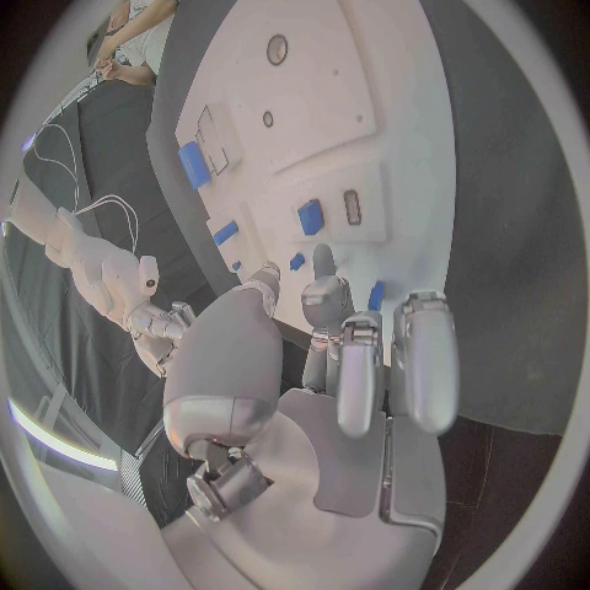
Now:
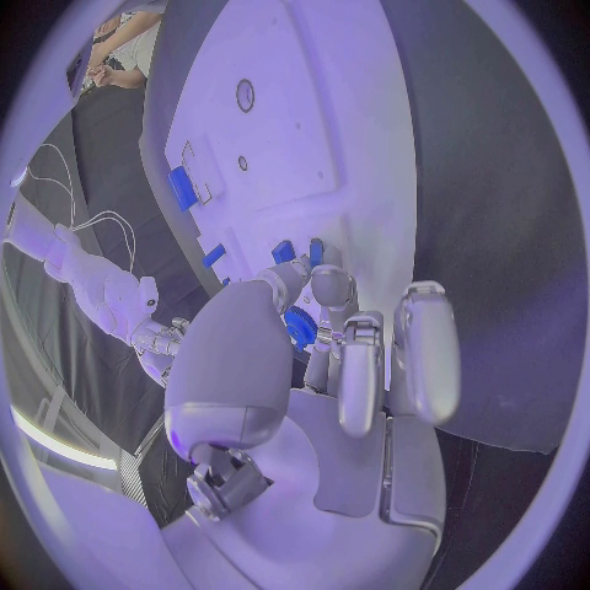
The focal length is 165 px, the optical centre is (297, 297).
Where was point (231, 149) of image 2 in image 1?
[256, 107]
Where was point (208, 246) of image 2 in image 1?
[218, 228]
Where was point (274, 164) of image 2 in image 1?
[306, 113]
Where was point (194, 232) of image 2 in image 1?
[203, 216]
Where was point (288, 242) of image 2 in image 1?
[315, 201]
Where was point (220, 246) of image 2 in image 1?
[232, 223]
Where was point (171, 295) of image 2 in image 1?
[175, 293]
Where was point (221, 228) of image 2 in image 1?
[235, 202]
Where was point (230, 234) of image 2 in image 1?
[244, 208]
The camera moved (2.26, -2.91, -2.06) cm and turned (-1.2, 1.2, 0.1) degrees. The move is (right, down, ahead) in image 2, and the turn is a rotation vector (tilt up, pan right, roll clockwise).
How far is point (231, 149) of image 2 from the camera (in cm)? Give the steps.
In image 1: (256, 107)
Lens distortion: too large to triangulate
Depth by eye ≈ 13.3 cm
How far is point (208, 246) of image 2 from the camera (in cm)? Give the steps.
In image 1: (218, 228)
Lens distortion: too large to triangulate
Depth by eye ≈ 30.1 cm
